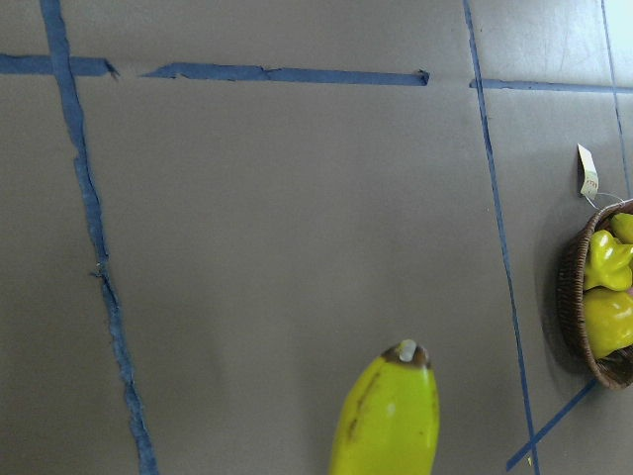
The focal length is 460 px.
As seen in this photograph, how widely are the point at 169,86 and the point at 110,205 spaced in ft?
0.262

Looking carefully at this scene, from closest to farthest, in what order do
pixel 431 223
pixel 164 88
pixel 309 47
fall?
pixel 164 88 < pixel 309 47 < pixel 431 223

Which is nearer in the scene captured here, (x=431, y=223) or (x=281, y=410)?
(x=281, y=410)

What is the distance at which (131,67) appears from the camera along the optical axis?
10.17 inches

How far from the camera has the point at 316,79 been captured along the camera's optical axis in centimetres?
34.4

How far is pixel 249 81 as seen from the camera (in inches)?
12.06

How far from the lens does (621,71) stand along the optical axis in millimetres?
752

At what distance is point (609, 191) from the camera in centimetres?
68.6

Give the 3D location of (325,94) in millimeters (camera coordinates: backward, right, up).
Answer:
(-347, 7, 110)

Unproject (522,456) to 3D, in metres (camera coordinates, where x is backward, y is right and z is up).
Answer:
(-0.491, 0.220, -0.232)

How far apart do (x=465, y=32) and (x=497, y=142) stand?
0.119m

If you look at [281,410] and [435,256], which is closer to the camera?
[281,410]

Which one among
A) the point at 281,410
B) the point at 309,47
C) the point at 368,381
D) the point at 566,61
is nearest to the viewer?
the point at 368,381

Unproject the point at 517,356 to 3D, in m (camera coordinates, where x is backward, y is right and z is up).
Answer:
(-0.497, 0.217, -0.126)

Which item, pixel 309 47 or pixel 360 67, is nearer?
pixel 309 47

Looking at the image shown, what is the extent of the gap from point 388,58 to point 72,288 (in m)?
0.303

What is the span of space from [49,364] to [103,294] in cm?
4.1

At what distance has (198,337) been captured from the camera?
10.81 inches

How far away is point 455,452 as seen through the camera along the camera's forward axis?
42.1 cm

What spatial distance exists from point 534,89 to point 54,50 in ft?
1.700

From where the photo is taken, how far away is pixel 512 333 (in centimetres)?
49.2

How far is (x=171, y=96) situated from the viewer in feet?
0.893

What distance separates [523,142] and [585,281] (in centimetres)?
17.4
